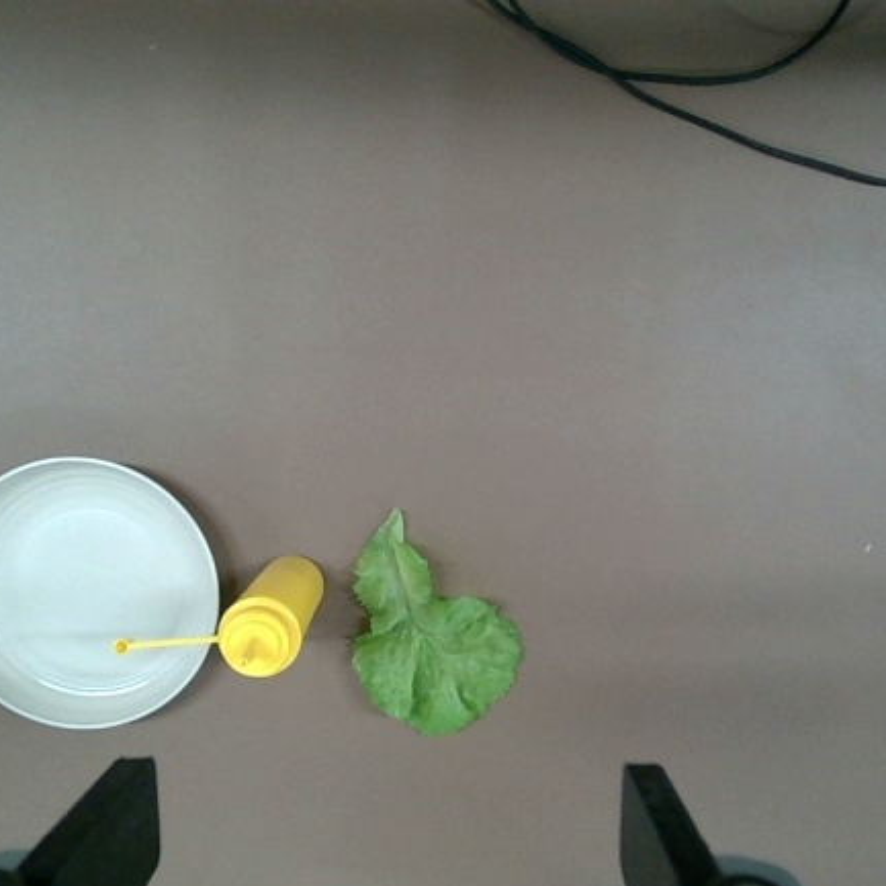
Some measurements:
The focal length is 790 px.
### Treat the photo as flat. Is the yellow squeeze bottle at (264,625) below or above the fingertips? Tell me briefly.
The yellow squeeze bottle at (264,625) appears above the fingertips in the photo.

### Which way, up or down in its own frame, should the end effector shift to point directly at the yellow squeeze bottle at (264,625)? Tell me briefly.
It's down.

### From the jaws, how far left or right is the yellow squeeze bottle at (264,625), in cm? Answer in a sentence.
Relative to the jaws, the side-to-side position of the yellow squeeze bottle at (264,625) is 9.0 cm to the left.

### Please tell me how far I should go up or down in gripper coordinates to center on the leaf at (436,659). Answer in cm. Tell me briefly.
Move 11.2 cm down.

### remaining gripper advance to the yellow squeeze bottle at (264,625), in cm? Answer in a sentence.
The along-axis distance from the fingertips to the yellow squeeze bottle at (264,625) works out to 27.9 cm.

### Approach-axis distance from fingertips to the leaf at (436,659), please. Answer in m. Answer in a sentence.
The axial distance from the jaws to the leaf at (436,659) is 0.417 m.

